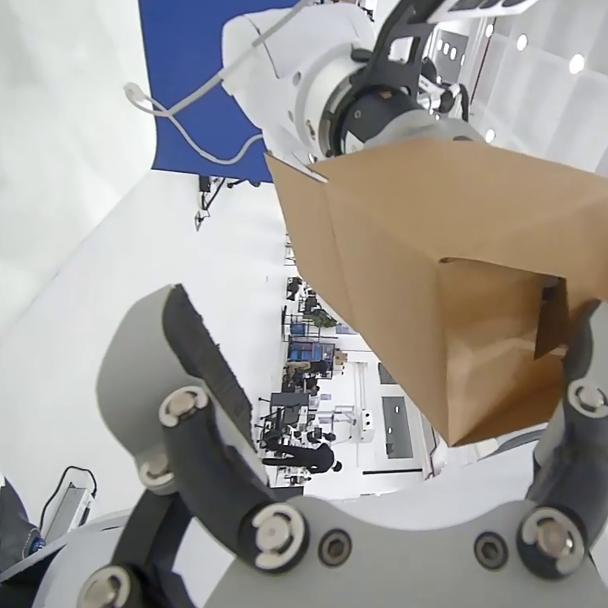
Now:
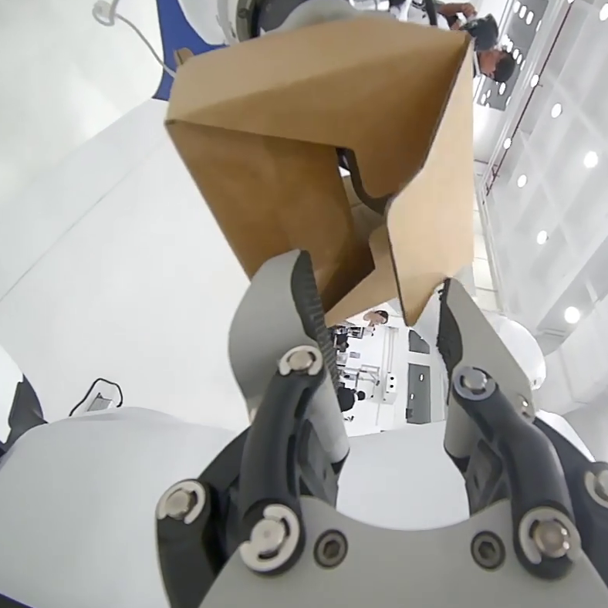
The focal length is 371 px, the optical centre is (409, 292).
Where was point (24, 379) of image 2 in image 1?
[6, 482]
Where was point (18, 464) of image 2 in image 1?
[58, 590]
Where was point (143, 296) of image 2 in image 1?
hidden
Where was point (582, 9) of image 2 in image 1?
[500, 42]
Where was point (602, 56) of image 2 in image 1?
[524, 82]
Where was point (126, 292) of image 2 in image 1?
[87, 368]
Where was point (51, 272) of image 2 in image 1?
[6, 359]
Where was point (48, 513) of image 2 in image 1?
out of view
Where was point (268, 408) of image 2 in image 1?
on the gripper
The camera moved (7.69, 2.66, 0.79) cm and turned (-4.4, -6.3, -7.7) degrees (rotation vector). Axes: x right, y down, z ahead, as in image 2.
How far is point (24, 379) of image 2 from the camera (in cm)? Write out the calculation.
Same point in image 1: (6, 482)
Lens distortion: too large to triangulate
Depth by eye ≈ 70.1 cm
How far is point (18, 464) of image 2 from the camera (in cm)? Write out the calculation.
Same point in image 1: (58, 590)
Lens distortion: too large to triangulate
Depth by eye ≈ 31.7 cm
